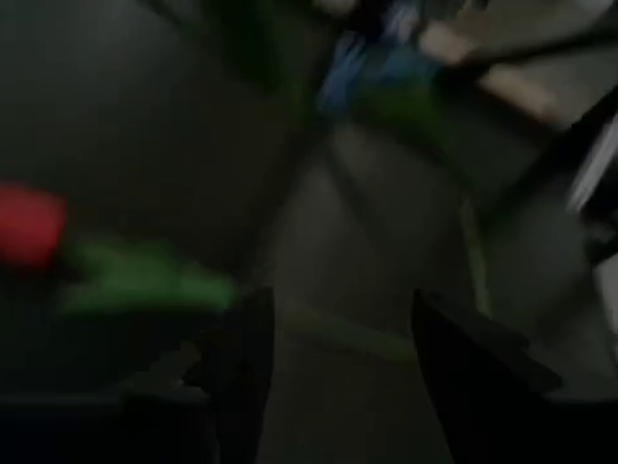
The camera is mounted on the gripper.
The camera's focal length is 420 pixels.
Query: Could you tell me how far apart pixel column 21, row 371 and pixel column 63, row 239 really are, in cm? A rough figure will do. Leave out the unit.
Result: 8
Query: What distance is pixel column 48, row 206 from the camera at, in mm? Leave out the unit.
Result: 257
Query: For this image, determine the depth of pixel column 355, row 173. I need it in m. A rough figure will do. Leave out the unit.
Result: 0.41
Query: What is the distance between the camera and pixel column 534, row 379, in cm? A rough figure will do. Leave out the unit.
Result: 6
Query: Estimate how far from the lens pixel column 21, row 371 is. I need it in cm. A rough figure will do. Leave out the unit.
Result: 21
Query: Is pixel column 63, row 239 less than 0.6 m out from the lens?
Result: Yes.
